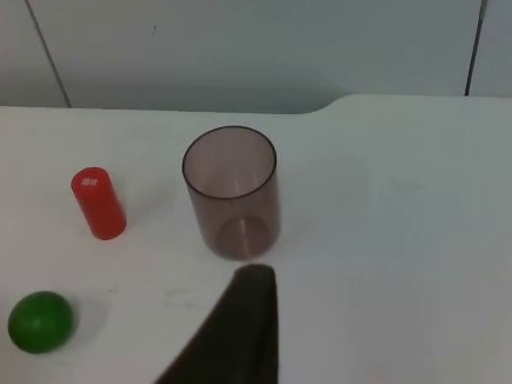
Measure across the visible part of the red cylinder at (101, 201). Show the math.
Physical size ≈ 2.7 cm
Edges: (83, 210), (116, 195)
Size in pixels = √((116 − 83)² + (210 − 195)²) = 36 px
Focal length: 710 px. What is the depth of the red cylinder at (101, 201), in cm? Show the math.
Distance = focal length × physical size / size in pixels = 710 × 2.7 / 36 = 53.3 cm
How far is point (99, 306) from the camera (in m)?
0.558
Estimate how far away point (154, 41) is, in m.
0.678
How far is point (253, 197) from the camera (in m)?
0.509
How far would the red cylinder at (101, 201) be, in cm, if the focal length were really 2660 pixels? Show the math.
Distance = focal length × physical size / size in pixels = 2660 × 2.7 / 36 = 199.5 cm
